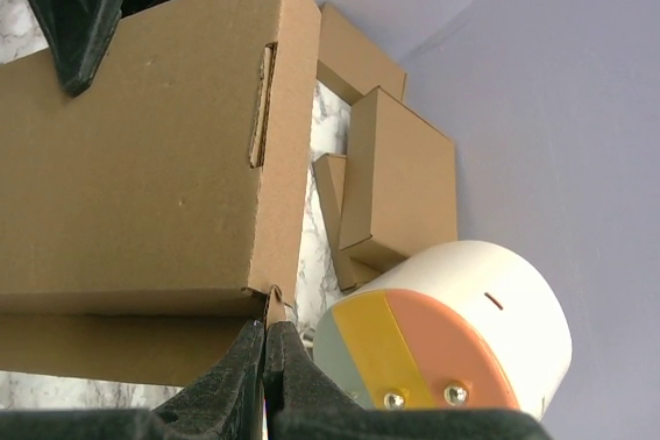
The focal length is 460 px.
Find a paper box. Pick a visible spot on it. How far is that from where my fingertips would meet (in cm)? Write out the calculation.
Where the fingertips would meet: pixel (268, 327), depth ≈ 14.9 cm
Paper box: pixel (143, 196), depth ≈ 17.2 cm
Forward = object depth - fingertip depth = 17.2 - 14.9 = 2.3 cm
Right of the fingertips ≈ -4.8 cm
Down from the fingertips ≈ -4.6 cm
Total distance = √(forward² + right² + down²) = √(2.3² + (-4.8)² + (-4.6)²) = 7.0 cm
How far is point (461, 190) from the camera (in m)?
0.75
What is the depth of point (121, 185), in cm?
17.9
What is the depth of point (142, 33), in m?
0.20
